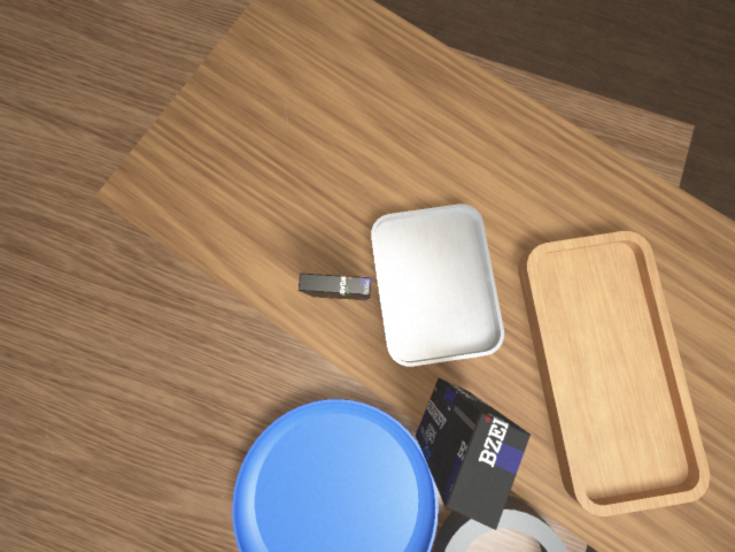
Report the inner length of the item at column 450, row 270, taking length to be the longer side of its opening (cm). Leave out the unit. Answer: 12.4
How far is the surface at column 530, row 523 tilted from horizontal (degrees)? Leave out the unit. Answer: 1
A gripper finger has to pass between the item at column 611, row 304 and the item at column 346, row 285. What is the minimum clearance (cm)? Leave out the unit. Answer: 13.2
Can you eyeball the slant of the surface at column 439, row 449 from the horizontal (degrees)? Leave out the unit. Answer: 90
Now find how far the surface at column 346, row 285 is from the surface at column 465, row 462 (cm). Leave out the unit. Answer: 12.7
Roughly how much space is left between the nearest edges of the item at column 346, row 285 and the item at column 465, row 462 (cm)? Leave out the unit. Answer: 8.8
